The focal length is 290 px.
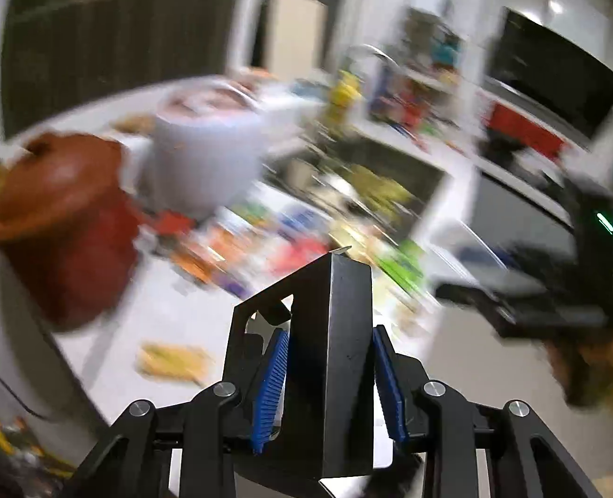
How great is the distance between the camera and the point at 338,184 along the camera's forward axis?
2.561 ft

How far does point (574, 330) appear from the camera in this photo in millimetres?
113

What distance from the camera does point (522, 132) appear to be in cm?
143.8

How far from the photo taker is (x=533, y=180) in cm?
134.1

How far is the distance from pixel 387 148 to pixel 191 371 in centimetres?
100.6

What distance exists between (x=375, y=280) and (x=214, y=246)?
246 millimetres

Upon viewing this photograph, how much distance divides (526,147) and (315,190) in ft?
5.530

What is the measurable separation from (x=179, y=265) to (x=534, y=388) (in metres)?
1.751

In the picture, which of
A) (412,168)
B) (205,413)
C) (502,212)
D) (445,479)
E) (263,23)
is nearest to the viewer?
(445,479)

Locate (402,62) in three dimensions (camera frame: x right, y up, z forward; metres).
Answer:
(0.467, 0.971, 1.210)

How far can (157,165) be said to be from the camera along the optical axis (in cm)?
40.5

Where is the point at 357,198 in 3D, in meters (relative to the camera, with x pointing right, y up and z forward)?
(0.132, 0.134, 0.753)

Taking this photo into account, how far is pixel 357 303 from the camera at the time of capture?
0.123 metres

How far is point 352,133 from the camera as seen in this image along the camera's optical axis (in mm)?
1091

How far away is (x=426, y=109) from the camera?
1483mm

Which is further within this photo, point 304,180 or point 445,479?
point 304,180

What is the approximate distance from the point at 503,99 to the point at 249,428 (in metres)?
2.214

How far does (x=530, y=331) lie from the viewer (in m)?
0.132

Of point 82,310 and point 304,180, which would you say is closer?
point 82,310

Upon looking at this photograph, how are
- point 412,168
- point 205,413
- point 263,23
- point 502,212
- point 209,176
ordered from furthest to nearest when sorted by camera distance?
point 502,212 → point 412,168 → point 263,23 → point 209,176 → point 205,413

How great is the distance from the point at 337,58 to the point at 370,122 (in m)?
0.362

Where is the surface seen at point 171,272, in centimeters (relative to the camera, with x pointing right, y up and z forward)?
(-20.5, -3.2, 40.4)

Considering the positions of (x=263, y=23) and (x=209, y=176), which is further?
(x=263, y=23)
